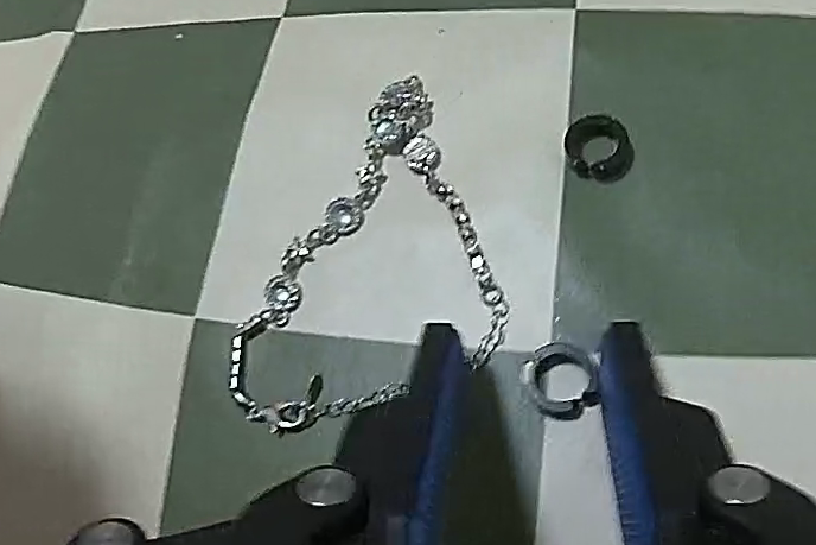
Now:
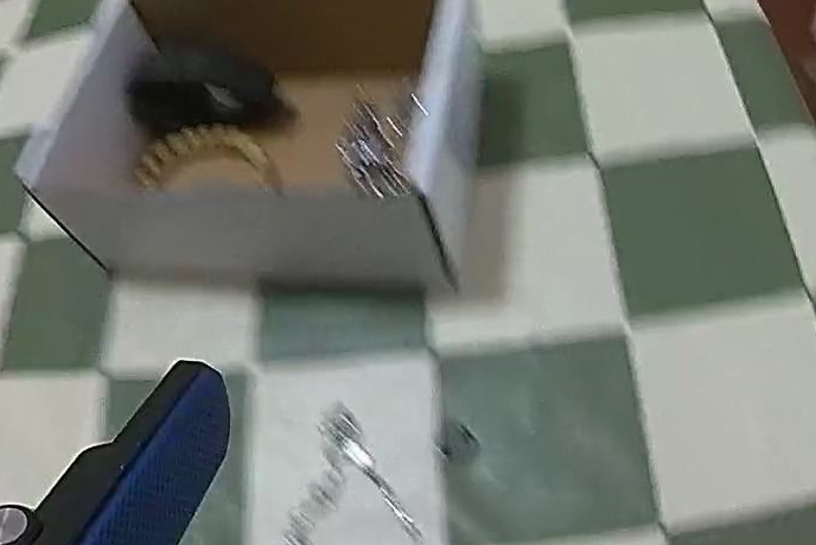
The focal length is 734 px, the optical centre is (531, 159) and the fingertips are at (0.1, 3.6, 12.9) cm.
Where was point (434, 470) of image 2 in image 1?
[553, 192]
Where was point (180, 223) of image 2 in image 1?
out of view
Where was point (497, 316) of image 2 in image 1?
out of view
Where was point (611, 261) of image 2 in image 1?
out of view
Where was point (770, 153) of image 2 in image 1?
out of view
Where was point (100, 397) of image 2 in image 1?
[59, 61]
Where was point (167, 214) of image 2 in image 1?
out of view
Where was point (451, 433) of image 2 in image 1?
[592, 131]
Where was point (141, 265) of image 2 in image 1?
out of view
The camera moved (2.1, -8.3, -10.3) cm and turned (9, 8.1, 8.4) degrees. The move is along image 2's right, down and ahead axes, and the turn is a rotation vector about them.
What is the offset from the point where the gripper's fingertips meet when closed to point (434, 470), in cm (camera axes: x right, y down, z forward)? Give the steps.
In image 1: (553, 192)
Lens distortion: too large to triangulate
Depth by eye ≈ 24.9 cm
Right of the camera ≈ -3.5 cm
Down from the camera ≈ 11.4 cm
Offset = (right, down, depth) - fingertips = (-3.5, 11.4, 24.9) - (0.1, 3.6, 12.9) = (-3.6, 7.8, 12.0) cm
Would the fingertips close on that exact spot? no
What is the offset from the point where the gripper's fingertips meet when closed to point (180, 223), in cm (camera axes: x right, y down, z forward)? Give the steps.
In image 1: out of view, so can't triangulate
Depth by eye ≈ 26.5 cm
Right of the camera ≈ -13.8 cm
Down from the camera ≈ 2.5 cm
Offset = (right, down, depth) - fingertips = (-13.8, 2.5, 26.5) - (0.1, 3.6, 12.9) = (-13.9, -1.1, 13.6) cm
Would the fingertips close on that exact spot? no
